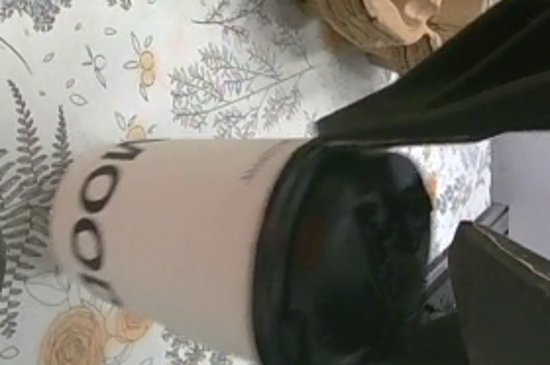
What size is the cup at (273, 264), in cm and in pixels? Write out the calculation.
Actual span: about 13.6 cm
Opposite edges: (59, 264), (423, 264)
Span in pixels = 423 - 59 = 364 px
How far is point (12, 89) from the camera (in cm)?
29.6
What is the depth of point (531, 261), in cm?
11.9
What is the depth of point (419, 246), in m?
0.255
